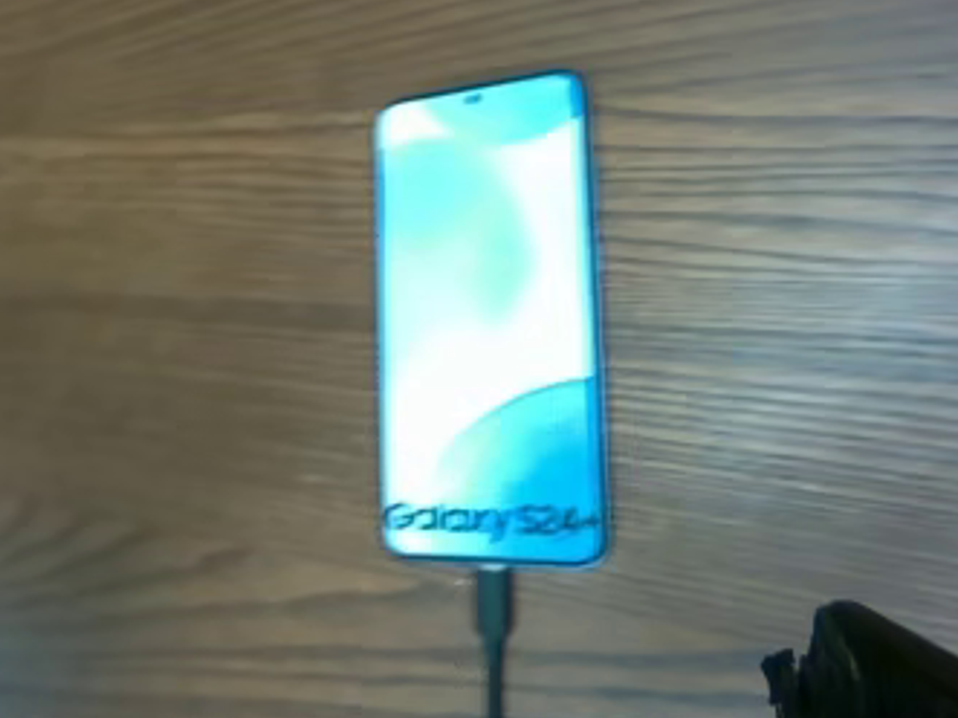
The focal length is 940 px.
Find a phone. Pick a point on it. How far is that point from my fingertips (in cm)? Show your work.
Where the fingertips would meet: at (351, 647), depth ≈ 9.5 cm
Phone: at (487, 247), depth ≈ 31.5 cm
Forward = object depth − fingertip depth = 31.5 − 9.5 = 22.0 cm
Right of the fingertips ≈ 4.5 cm
Down from the fingertips ≈ -5.3 cm
Straight-line distance = √(forward² + right² + down²) = √(22.0² + 4.5² + (-5.3)²) = 23.1 cm
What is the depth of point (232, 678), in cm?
34.5
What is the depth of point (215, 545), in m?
0.355
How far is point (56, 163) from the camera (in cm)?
41.9
